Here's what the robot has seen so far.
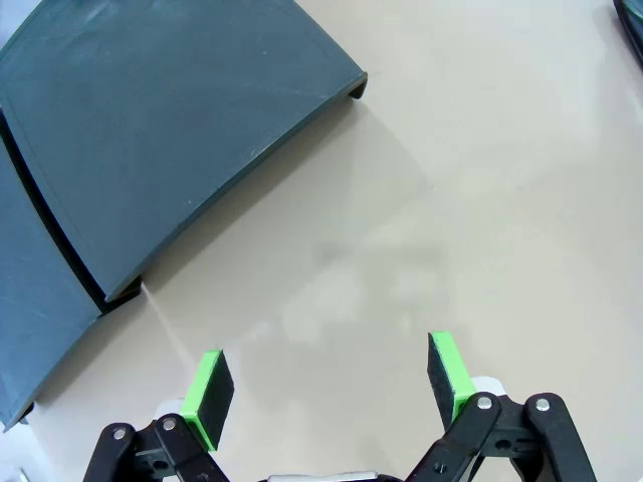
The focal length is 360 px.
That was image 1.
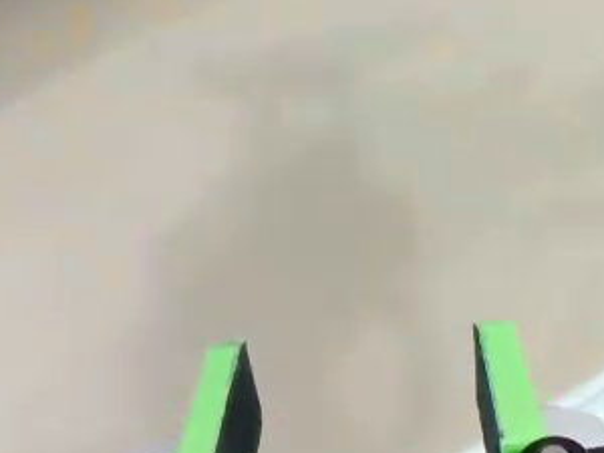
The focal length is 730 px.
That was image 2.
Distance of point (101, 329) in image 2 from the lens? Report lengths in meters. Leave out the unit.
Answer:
0.429
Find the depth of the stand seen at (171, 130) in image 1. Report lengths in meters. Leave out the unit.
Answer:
0.198
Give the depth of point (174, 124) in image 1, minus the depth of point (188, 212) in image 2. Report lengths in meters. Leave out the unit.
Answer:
-0.226
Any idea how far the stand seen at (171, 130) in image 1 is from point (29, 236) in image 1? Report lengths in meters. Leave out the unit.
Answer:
0.136
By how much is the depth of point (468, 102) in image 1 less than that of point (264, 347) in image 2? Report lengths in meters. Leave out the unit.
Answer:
0.194
